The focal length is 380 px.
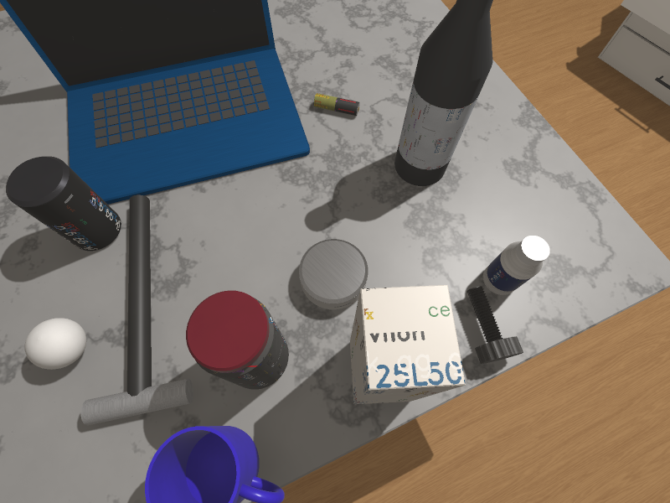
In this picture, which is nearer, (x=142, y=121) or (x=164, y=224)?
(x=164, y=224)

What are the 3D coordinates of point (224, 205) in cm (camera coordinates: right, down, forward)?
(-15.7, -6.5, 54.4)

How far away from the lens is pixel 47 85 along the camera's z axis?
25.10 inches

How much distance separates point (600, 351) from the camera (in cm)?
119.3

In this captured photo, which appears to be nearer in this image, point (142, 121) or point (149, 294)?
point (149, 294)

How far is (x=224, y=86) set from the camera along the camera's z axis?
0.62 metres

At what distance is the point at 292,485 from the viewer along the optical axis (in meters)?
1.04

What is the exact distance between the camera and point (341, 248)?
479mm

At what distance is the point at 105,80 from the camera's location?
619 mm

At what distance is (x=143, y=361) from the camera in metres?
0.43

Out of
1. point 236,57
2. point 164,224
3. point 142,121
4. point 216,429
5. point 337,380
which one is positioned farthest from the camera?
point 236,57

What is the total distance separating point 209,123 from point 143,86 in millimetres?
139

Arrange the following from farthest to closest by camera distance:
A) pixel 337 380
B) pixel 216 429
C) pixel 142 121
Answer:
pixel 142 121 > pixel 337 380 > pixel 216 429

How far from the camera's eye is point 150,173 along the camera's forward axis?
55.2 centimetres

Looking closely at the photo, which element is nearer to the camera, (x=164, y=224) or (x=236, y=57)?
(x=164, y=224)

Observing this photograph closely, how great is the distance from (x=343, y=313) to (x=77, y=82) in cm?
55.8

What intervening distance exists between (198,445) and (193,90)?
20.24 inches

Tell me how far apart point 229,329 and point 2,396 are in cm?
33.1

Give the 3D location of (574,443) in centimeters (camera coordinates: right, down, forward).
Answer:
(68.0, 54.2, 108.8)

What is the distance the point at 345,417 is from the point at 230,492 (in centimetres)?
14.0

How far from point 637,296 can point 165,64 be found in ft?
2.52

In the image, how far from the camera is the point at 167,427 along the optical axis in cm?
42.7

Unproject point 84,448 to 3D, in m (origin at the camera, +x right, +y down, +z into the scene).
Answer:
(-0.273, 0.214, 0.418)
